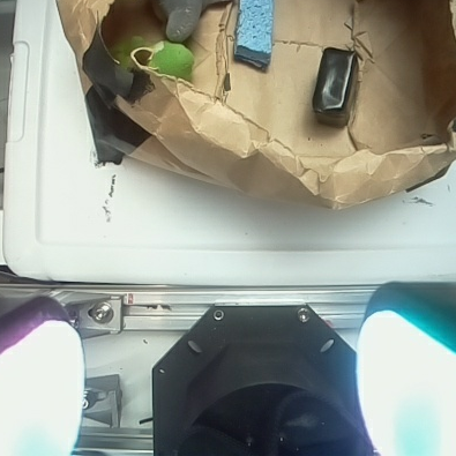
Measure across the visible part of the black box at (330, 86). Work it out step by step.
True span ≈ 2.4 cm
Edges: (316, 84), (351, 89)
Apparent span = √((351 − 316)² + (89 − 84)²) = 35 px
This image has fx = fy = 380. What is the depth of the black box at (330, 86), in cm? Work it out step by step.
Distance = focal length × true span / apparent span = 380 × 2.4 / 35 = 26.1 cm
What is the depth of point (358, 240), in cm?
28.2
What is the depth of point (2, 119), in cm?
30.7
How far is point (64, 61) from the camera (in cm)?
30.0
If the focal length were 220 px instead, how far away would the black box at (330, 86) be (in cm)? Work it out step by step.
Distance = focal length × true span / apparent span = 220 × 2.4 / 35 = 15.1 cm
